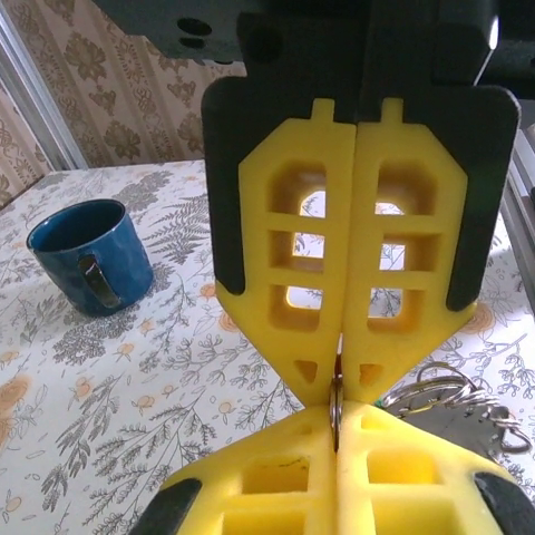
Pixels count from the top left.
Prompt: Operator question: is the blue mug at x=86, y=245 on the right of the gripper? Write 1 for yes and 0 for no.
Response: 0

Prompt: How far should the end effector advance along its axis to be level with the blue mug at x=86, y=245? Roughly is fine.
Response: 27 cm.

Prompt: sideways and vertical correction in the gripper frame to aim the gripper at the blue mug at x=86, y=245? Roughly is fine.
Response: 21 cm to the left, 7 cm down.

